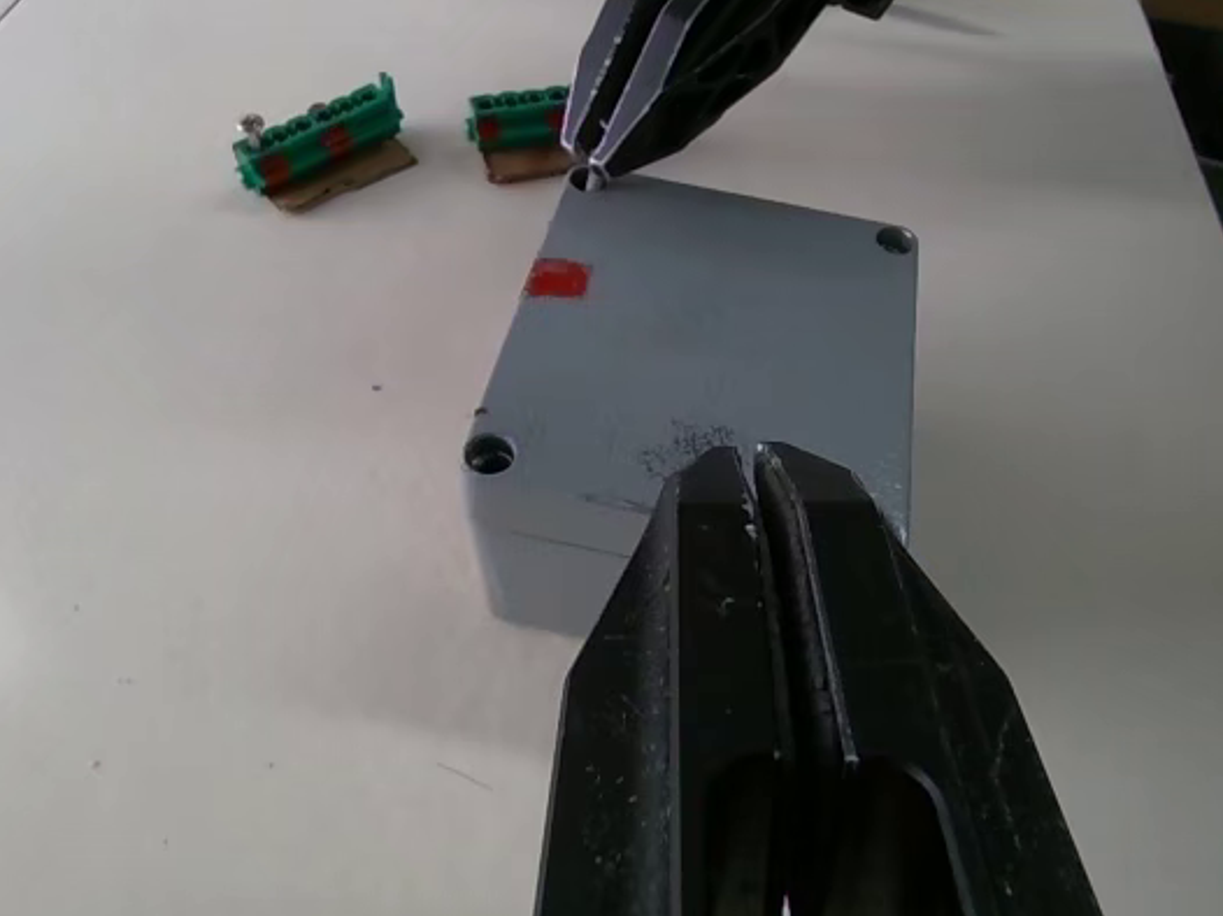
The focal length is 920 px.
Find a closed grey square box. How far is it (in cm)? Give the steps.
Location: (703, 373)
Edges: (482, 402), (911, 416)
Size in pixels = √((911 - 482)² + (416 - 402)²) = 429 px
Physical size ≈ 7.2 cm
Depth = focal length · physical size / size in pixels = 920 · 7.2 / 429 = 15.4 cm
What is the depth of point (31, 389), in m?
0.210
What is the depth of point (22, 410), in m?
0.207
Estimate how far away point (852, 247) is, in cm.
17.5
